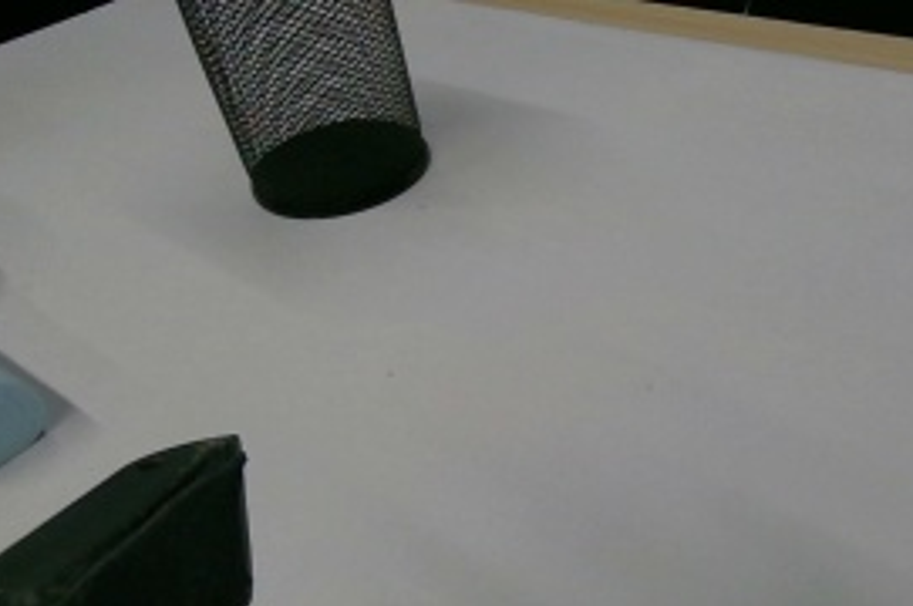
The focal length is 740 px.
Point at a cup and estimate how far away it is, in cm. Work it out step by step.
Position in the image: (308, 92)
Edge pixels: (224, 117), (404, 72)
Size in the image = √((404 - 224)² + (117 - 72)²) = 186 px
Actual size ≈ 7.6 cm
Depth = focal length · actual size / size in the image = 740 · 7.6 / 186 = 30.2 cm
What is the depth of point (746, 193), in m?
0.29
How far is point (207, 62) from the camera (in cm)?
28.0
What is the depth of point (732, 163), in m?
0.30
